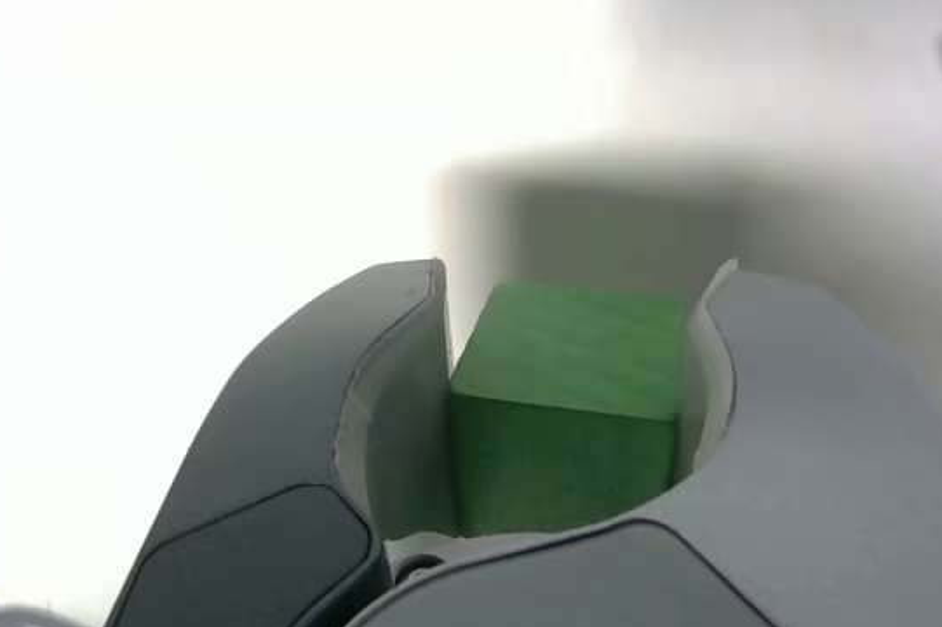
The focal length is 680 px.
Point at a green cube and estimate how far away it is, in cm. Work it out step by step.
Location: (565, 382)
Edges: (449, 406), (675, 420)
Apparent size = √((675 − 449)² + (420 − 406)²) = 226 px
Actual size ≈ 3.8 cm
Depth = focal length × actual size ÷ apparent size = 680 × 3.8 ÷ 226 = 11.4 cm
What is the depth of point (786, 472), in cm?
6.7
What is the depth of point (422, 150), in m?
0.180
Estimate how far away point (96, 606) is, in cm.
38.2
